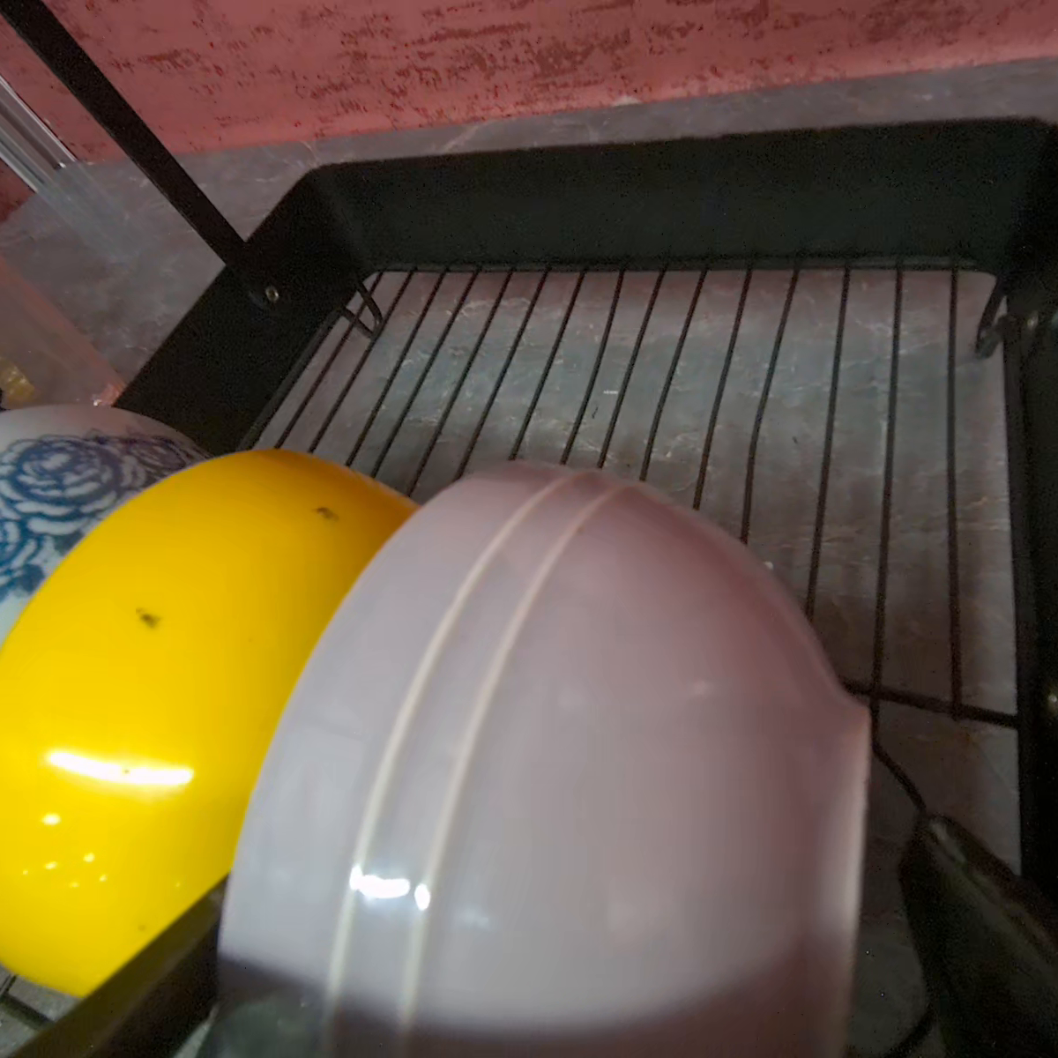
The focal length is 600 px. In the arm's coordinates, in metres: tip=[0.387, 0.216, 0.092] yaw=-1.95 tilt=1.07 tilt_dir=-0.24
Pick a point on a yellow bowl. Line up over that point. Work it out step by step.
Yellow bowl: pixel (142, 677)
Going straight down, the gripper lands at: (598, 854)
Error right in the picture ≈ -0.061 m
Error up in the picture ≈ 0.021 m
Picture right, in the arm's axes = (cos(yaw), sin(yaw)) = (cos(-1.95), sin(-1.95)) = (-0.370, -0.929)
Picture up, in the arm's axes = (-sin(yaw), cos(yaw)) = (0.929, -0.370)
Move = error right · picture right + error up · picture up = -0.061 · (-0.370, -0.929) + 0.021 · (0.929, -0.370) = (0.042, 0.049) m
Goal = tip + move = (0.387, 0.216) + (0.042, 0.049) = (0.429, 0.265) m
Length of the move = √(0.042² + 0.049²) = 0.065 m
Lined up before the move (within 0.02 m)? 0.065 ≥ 0.02, so no
